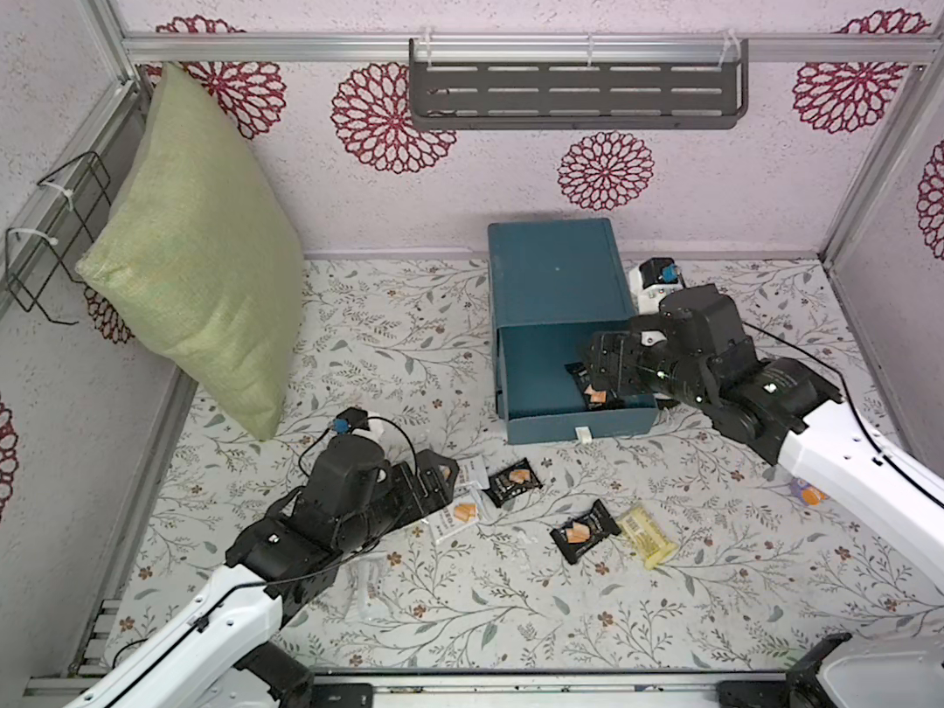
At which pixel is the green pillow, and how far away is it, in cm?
(218, 301), 85.9 cm
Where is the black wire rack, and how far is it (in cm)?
(44, 264), 77.0 cm
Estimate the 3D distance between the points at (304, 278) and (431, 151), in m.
0.338
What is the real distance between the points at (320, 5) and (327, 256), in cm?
47.5
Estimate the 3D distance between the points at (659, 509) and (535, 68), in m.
0.665
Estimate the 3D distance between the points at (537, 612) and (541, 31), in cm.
80.6
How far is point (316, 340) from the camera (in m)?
1.117
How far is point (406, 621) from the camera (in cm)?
83.1
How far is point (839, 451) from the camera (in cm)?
50.2
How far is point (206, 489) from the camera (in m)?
0.946
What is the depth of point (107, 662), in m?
0.798
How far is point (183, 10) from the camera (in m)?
0.921
